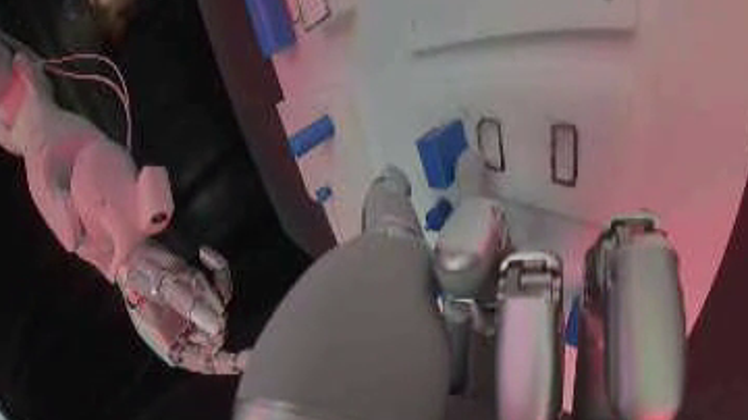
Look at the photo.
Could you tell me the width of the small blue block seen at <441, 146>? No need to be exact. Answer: about 24 millimeters
